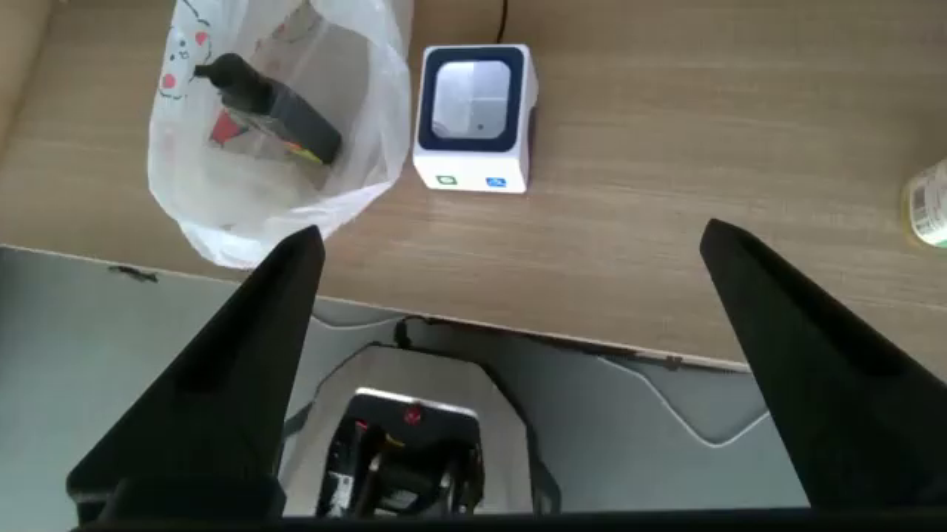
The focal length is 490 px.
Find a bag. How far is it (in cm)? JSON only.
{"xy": [274, 133], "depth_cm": 43.4}
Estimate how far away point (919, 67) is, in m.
0.385
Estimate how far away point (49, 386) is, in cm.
136.8
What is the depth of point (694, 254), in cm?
39.2
